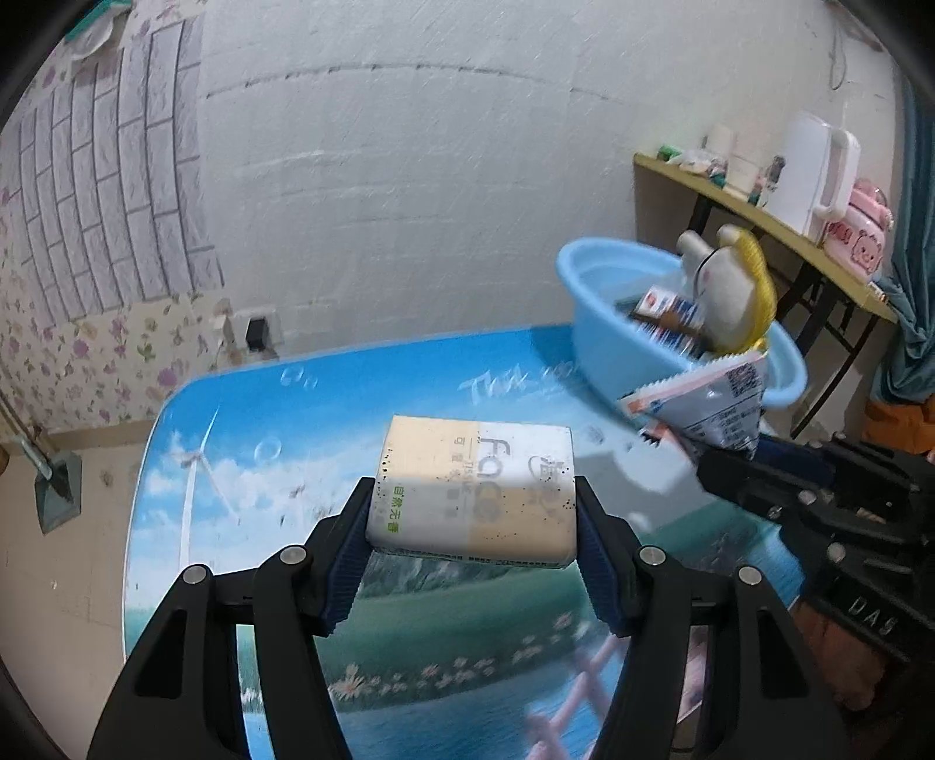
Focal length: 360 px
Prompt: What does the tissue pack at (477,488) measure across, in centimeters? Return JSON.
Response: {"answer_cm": 6.0}

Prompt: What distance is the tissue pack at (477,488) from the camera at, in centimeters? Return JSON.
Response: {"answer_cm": 10.4}

